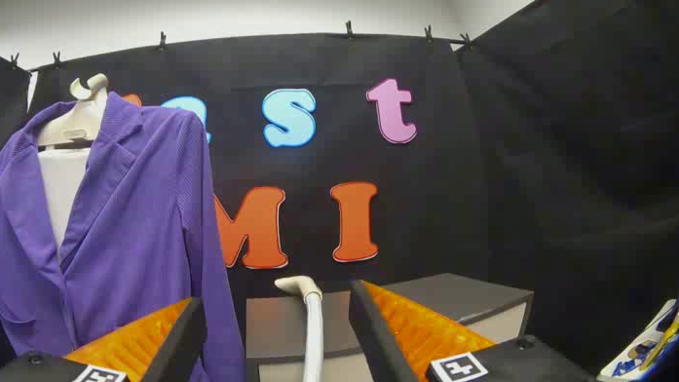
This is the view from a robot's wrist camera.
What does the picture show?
A purple jacket on a hanger and a cream steamer-like head on a pale hose stand before a black backdrop with colourful letters, with the gripper's orange fingers in front.
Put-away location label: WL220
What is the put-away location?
WL220
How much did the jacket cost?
Can't tell from the photo.
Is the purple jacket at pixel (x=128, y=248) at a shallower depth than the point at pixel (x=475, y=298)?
yes
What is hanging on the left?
A purple jacket.
